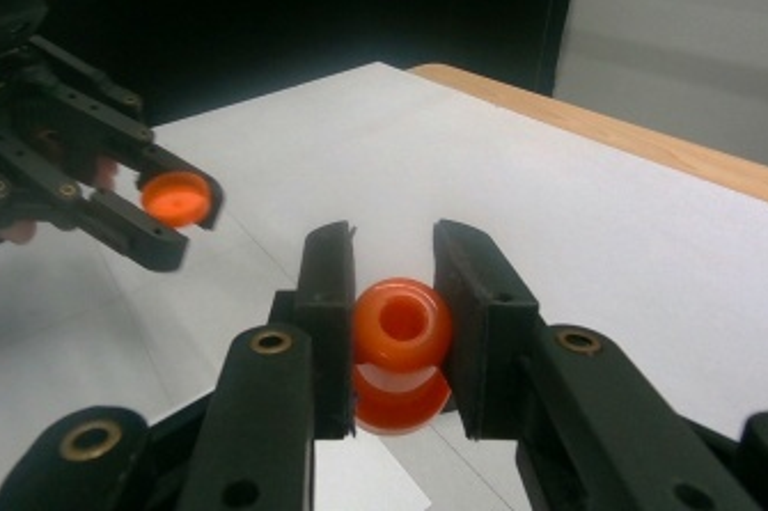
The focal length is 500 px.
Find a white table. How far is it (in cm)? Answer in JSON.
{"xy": [553, 211], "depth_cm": 34.9}
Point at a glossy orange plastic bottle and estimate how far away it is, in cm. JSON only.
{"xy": [400, 349], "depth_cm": 8.8}
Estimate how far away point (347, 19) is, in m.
0.858
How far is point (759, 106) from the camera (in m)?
1.326
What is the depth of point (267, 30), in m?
0.723
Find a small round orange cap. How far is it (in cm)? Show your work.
Location: (175, 200)
Edge pixels: (140, 200), (212, 200)
Apparent span = 212 − 140 = 72 px
Actual span ≈ 2.8 cm
Distance = focal length × actual span / apparent span = 500 × 2.8 / 72 = 19.4 cm
